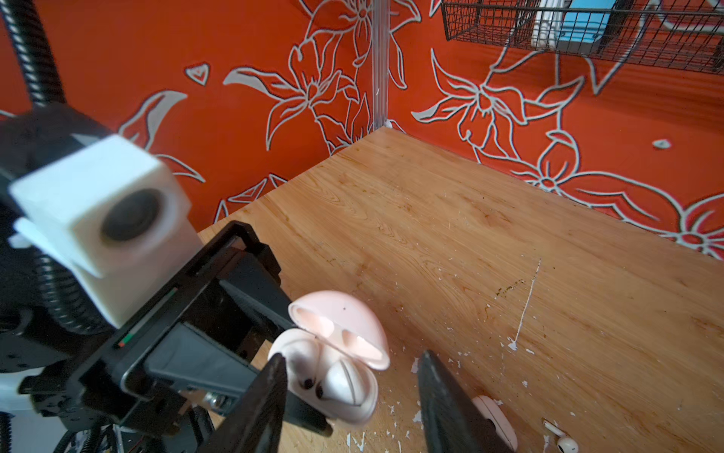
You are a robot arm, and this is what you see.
Q1. Along the line the hand is pointing, how far ahead of the fingertips does the open pink case seen at (353, 319) lie (cm)? Leave out the unit.
A1. 1.5

Q2. Please report the up or down distance, in the wrist camera image, between the gripper's pointing line and the open pink case seen at (353, 319). Answer in cm.
A2. 0.7 up

